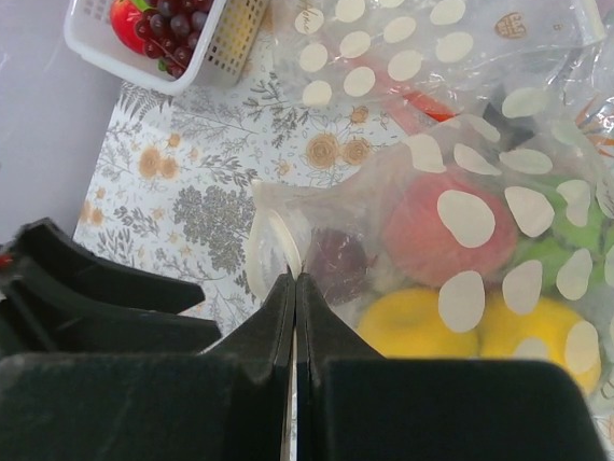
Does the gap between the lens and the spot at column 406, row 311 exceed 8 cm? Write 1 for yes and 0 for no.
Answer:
1
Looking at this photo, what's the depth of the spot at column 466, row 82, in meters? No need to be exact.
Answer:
I'd say 0.36 m.
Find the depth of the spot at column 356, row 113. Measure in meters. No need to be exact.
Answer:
Around 0.45 m.
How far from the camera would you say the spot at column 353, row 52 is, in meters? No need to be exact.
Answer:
0.39 m from the camera.
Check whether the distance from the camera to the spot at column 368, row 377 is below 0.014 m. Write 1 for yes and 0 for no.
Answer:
0
